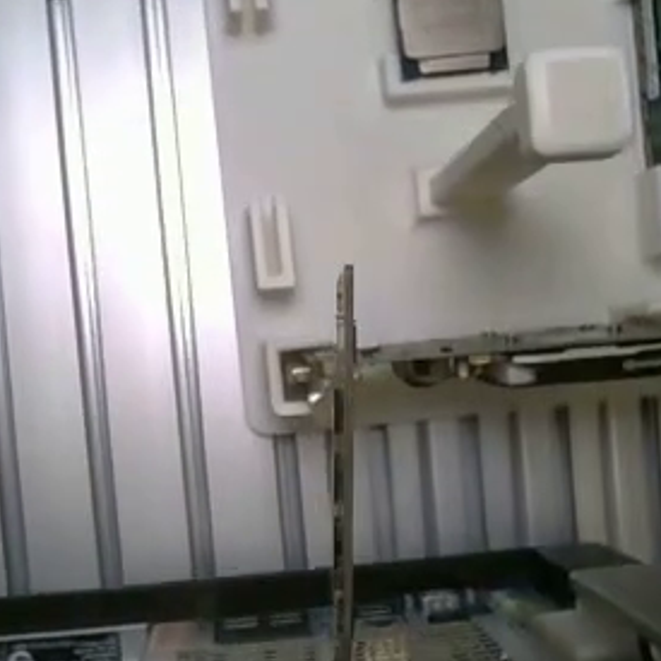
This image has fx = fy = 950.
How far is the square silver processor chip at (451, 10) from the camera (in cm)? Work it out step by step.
Actual span ≈ 4.3 cm
Endpoints: (397, 16), (502, 6)
Apparent span = √((502 − 397)² + (16 − 6)²) = 105 px
Depth = focal length × actual span ÷ apparent span = 950 × 4.3 ÷ 105 = 38.9 cm
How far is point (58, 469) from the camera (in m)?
0.40
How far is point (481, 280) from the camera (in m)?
0.40
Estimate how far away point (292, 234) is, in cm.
39.6
